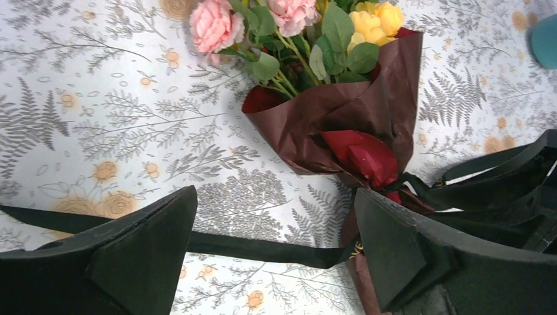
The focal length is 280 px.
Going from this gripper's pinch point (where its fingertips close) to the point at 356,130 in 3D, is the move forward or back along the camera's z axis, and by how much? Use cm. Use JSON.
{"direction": "forward", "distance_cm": 15.7}

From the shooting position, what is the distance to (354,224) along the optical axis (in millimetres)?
339

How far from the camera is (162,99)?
1.043ft

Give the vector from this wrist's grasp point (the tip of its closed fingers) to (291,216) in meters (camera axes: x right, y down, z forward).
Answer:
(0.017, 0.051, 0.205)

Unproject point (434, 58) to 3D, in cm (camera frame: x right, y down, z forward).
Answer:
(25.0, -16.6, 45.3)

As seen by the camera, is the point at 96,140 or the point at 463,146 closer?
the point at 96,140

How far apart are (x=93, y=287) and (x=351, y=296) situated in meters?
0.366

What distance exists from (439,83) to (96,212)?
1.667 ft

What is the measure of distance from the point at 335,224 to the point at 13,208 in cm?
34.6

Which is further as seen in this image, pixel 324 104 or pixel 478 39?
pixel 478 39

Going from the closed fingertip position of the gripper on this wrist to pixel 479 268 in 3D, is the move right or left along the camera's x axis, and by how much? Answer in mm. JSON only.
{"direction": "right", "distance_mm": 44}

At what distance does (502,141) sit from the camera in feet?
1.598

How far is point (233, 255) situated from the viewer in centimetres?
32.6

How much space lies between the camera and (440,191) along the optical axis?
28.0cm

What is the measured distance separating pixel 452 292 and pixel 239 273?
29.3cm

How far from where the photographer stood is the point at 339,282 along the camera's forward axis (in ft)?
1.207

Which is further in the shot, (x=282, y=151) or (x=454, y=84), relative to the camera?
(x=454, y=84)

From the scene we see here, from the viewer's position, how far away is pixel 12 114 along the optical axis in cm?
27.3

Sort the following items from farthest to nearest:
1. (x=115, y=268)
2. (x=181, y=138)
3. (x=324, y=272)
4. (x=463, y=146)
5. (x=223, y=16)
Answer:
(x=463, y=146) > (x=324, y=272) > (x=181, y=138) > (x=223, y=16) > (x=115, y=268)

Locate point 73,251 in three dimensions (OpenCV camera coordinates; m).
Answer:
(-0.050, 0.022, 0.067)

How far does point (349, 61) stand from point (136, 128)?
247 millimetres

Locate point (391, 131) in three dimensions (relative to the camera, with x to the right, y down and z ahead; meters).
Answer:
(0.135, -0.035, 0.340)

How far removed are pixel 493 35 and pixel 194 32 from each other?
1.718ft

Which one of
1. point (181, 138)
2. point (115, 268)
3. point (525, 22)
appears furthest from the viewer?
point (525, 22)

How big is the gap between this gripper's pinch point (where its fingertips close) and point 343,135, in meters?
0.172

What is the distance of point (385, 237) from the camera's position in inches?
4.32

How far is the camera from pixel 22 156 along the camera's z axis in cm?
27.3
